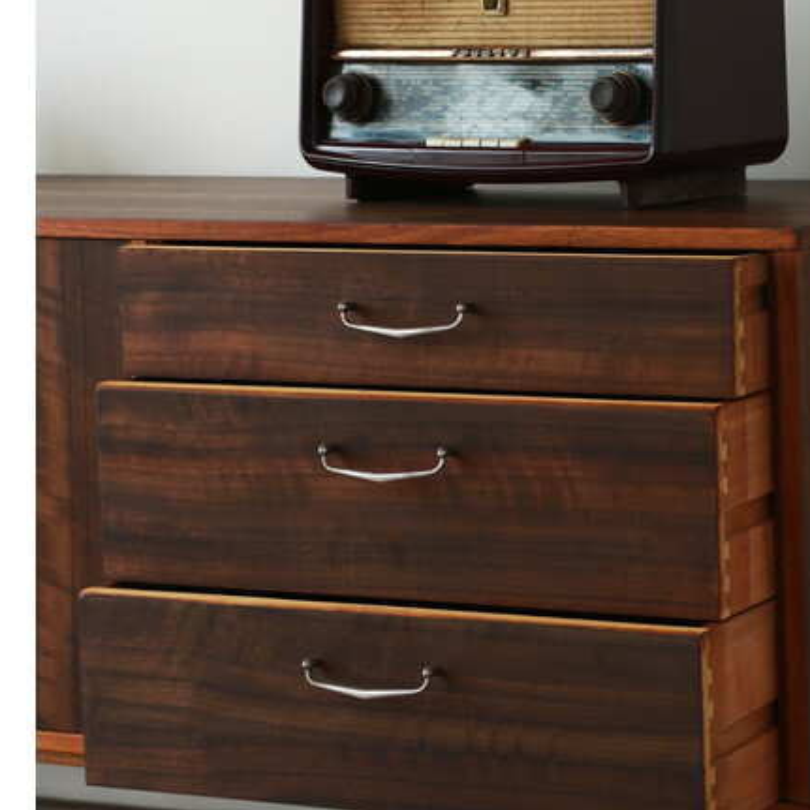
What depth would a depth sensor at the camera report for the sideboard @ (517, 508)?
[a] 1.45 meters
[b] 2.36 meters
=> b
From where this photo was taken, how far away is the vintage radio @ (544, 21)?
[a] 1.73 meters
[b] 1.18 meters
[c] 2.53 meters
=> c
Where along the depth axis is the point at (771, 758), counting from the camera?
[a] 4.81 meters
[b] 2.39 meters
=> b
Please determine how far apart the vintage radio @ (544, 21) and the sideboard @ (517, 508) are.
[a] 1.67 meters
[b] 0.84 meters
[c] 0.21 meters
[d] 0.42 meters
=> d
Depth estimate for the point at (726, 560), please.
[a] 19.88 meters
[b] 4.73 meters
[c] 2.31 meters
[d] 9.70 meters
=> c
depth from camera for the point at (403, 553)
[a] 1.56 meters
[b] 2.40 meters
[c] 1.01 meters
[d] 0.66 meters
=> b
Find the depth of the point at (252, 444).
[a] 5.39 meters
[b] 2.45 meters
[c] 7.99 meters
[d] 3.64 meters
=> b
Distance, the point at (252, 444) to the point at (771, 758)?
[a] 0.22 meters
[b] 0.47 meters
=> b
